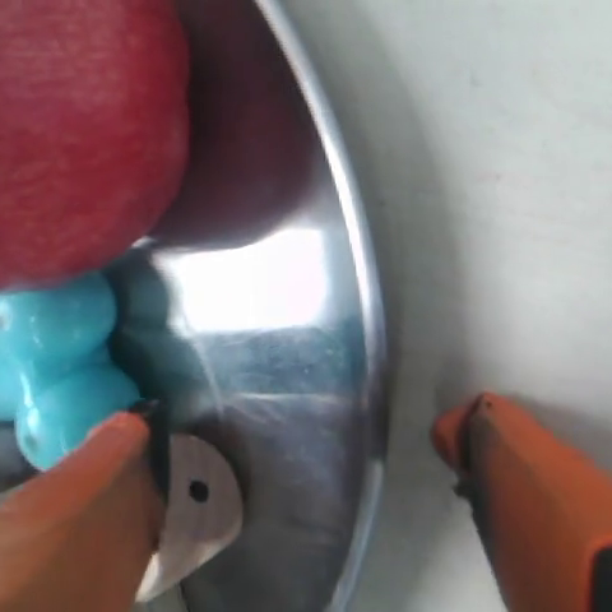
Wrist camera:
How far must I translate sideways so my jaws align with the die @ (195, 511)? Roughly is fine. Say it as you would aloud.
left twenty-six millimetres
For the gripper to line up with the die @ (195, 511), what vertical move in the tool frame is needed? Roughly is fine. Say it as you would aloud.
down seventeen millimetres
